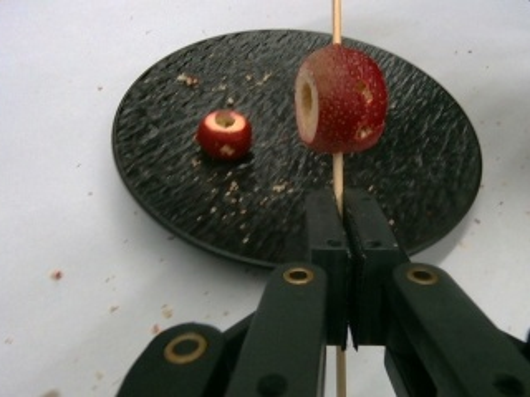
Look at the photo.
Would the cored red fruit seen at 343,100 need a longer hook than the smaller red fruit seen at 224,133 to pull it in to the camera?
no

After a left-right flip of the image, is the cored red fruit seen at 343,100 to the right or left of the smaller red fruit seen at 224,133?
left

Would it be correct to say the cored red fruit seen at 343,100 sits farther from the lens than the smaller red fruit seen at 224,133?
no

Compared with the smaller red fruit seen at 224,133, which side edge of the frame is the cored red fruit seen at 343,100 closer to, right or left?
right

